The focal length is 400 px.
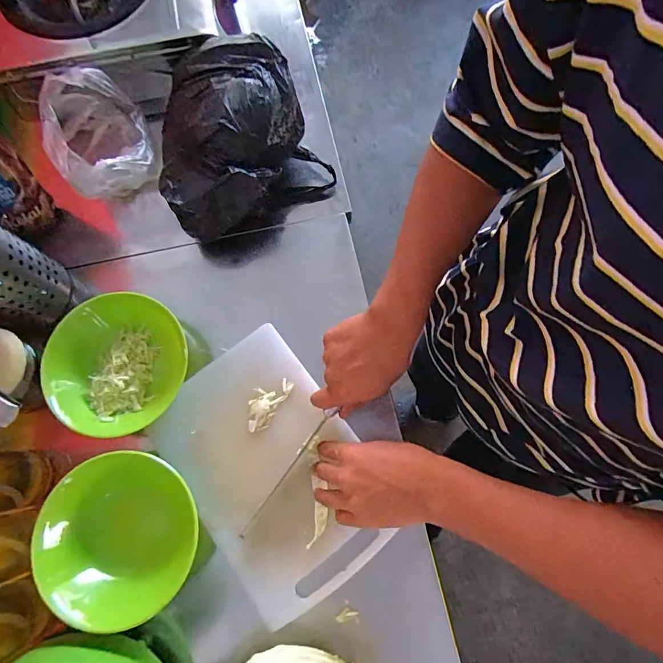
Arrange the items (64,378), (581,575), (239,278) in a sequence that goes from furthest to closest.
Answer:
(239,278) > (64,378) > (581,575)

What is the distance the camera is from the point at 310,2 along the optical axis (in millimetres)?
1645

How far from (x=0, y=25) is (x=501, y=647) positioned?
1670 millimetres

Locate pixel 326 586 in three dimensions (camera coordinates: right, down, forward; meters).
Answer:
(-0.006, 0.293, 0.463)

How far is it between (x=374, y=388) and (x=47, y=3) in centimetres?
65.8

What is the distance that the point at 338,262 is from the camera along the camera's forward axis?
24.39 inches

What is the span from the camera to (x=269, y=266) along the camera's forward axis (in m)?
0.598

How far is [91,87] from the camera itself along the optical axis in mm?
531

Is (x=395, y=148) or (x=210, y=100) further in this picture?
(x=395, y=148)

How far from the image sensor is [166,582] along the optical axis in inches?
16.83

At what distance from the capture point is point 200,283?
0.574 metres

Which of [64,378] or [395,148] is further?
[395,148]

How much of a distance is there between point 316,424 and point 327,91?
141.3 cm

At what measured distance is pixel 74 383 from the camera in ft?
1.517

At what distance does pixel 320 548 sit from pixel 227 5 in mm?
771

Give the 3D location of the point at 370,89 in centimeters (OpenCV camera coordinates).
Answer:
(14.8, -91.6, 152.7)

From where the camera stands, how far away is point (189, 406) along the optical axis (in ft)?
1.688

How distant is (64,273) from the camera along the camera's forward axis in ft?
1.854

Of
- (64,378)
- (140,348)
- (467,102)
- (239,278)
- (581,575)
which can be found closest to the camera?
(581,575)

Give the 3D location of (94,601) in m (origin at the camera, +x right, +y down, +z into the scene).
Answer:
(-0.231, 0.263, 0.392)

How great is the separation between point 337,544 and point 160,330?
13.82 inches

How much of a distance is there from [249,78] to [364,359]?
0.384m

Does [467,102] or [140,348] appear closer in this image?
[467,102]
